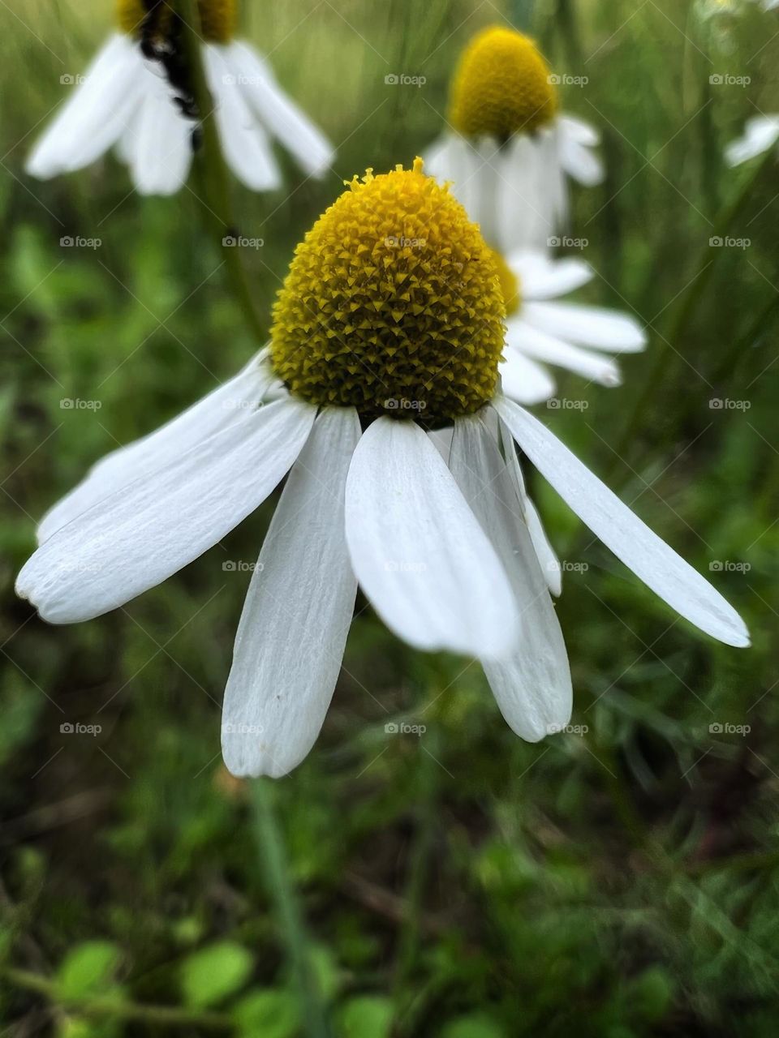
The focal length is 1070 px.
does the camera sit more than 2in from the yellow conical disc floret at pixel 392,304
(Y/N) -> N
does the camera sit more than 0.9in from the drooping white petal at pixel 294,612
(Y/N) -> Y
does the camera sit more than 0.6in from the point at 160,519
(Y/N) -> Y
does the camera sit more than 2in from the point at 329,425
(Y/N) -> N
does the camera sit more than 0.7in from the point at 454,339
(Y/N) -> Y
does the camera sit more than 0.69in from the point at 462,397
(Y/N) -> Y
